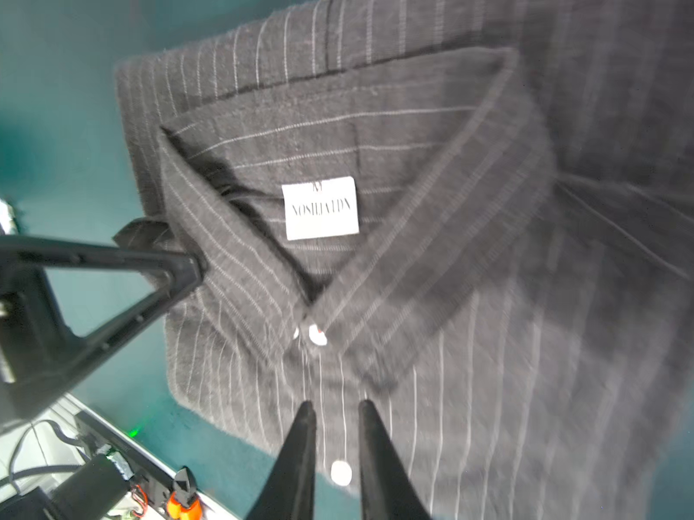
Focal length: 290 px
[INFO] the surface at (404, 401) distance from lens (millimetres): 139
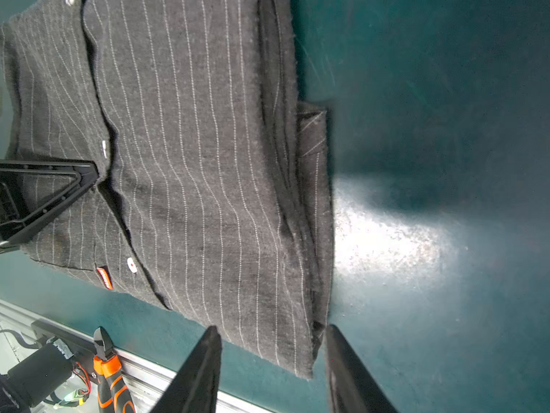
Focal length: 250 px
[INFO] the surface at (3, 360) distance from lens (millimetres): 551
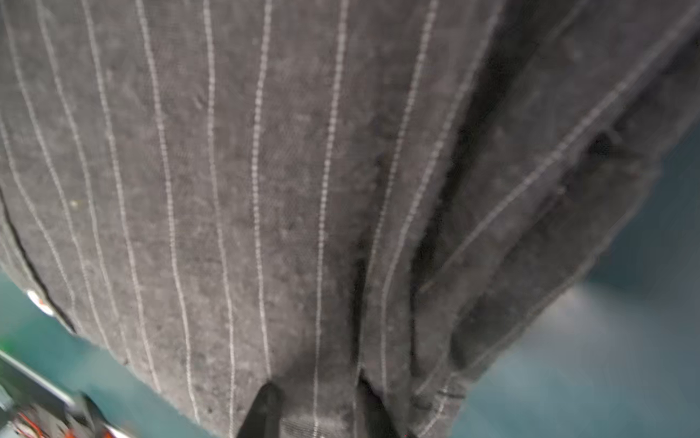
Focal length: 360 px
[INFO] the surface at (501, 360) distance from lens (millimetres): 105
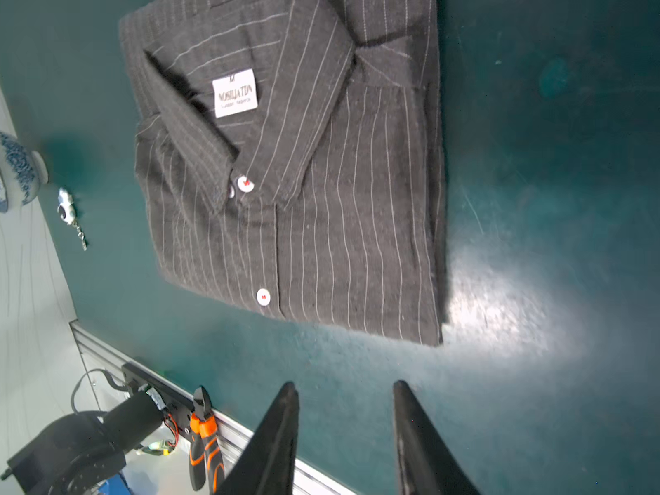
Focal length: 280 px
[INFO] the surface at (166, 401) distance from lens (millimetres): 444
